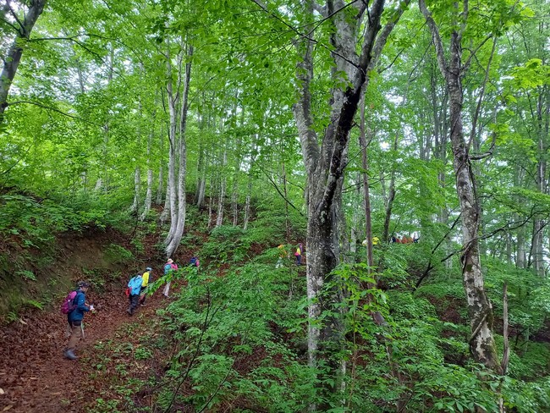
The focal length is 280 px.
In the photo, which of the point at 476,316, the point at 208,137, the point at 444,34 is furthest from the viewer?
the point at 208,137

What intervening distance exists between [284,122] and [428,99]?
14712 millimetres

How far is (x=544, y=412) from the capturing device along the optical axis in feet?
18.9

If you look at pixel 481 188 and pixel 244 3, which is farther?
pixel 481 188

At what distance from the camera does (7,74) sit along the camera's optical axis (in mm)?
6184

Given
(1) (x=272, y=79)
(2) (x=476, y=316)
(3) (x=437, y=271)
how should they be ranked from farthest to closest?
(3) (x=437, y=271) → (2) (x=476, y=316) → (1) (x=272, y=79)

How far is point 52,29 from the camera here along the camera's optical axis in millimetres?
14602

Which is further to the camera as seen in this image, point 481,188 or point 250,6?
point 481,188

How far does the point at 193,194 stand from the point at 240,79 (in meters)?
21.4

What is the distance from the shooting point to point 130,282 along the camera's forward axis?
30.2 feet

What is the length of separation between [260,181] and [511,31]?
52.7 ft

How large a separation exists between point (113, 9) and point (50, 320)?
855 cm

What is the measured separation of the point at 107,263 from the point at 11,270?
3.65 m

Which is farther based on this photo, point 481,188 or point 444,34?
point 481,188

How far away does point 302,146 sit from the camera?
458cm

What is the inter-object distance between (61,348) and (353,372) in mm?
7026

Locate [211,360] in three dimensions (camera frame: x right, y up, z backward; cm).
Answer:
(-92, -222, -402)

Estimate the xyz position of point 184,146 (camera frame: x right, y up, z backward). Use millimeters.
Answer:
(-4214, 2790, -13102)

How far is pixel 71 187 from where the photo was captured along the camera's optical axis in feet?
33.5

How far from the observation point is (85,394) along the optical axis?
4914 mm

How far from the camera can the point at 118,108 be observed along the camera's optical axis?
882 cm

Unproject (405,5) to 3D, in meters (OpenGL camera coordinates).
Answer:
(1.25, 1.92, -2.68)

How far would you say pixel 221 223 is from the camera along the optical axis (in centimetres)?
1722
